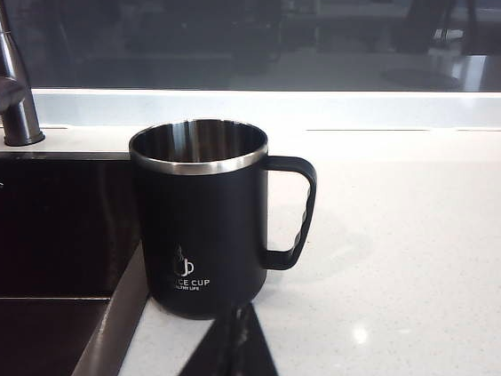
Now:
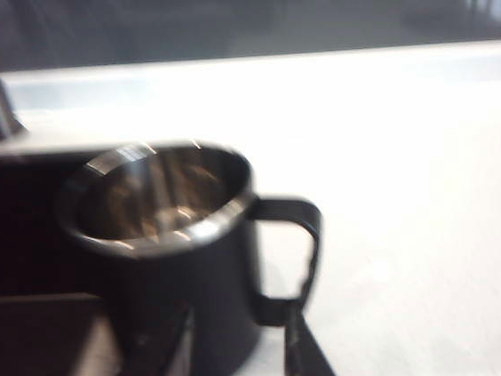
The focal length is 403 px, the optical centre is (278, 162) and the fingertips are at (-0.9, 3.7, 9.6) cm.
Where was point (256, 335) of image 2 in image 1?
[259, 274]
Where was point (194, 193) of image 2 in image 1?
[220, 149]
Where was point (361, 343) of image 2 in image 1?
[342, 293]
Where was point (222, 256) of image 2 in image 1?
[240, 188]
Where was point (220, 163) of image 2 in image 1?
[241, 132]
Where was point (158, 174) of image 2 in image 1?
[194, 134]
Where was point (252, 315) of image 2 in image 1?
[257, 256]
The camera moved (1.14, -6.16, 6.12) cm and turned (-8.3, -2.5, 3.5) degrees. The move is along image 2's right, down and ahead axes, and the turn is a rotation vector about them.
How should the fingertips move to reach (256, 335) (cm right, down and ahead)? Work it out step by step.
Same point in image 1: (259, 274)
Lens distortion: small
Without the rotation = (259, 274) rotated by (8.3, 2.5, -3.5) degrees = (282, 213)
Shift in y = 213 - 335 = -122 px
Pixels from centre = 213 - 162 = 51 px
Depth = (focal length · move down - pixels from centre · move ahead) / shift = (403 · (-6.16) - 51 · 6.12) / (-122) = (-2482.48 - 312.12) / (-122) = -2794.6 / (-122) = 22.9 cm
Right of the camera = (x - centre x) · depth / focal length = (256 - 278) · 22.9 / 403 = -1.3 cm
Down from the camera = (y - centre y) · depth / focal length = (335 - 162) · 22.9 / 403 = 9.8 cm
Offset = (right, down, depth) - fingertips = (-1.3, 9.8, 22.9) - (-0.9, 3.7, 9.6) = (-0.4, 6.1, 13.3) cm
Between the fingers? no
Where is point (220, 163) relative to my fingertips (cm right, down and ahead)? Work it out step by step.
Same point in image 1: (241, 132)
Lens distortion: small
Without the rotation = (241, 132) rotated by (8.3, 2.5, -3.5) degrees = (254, 74)
Shift in y = 74 - 163 = -89 px
Pixels from centre = 74 - 162 = -88 px
Depth = (focal length · move down - pixels from centre · move ahead) / shift = (403 · (-6.16) - (-88) · 6.12) / (-89) = (-2482.48 - (-538.56)) / (-89) = -1943.92 / (-89) = 21.8 cm
Right of the camera = (x - centre x) · depth / focal length = (220 - 278) · 21.8 / 403 = -3.1 cm
Down from the camera = (y - centre y) · depth / focal length = (163 - 162) · 21.8 / 403 = 0.1 cm
Offset = (right, down, depth) - fingertips = (-3.1, 0.1, 21.8) - (-0.9, 3.7, 9.6) = (-2.2, -3.6, 12.2) cm
Between the fingers? no
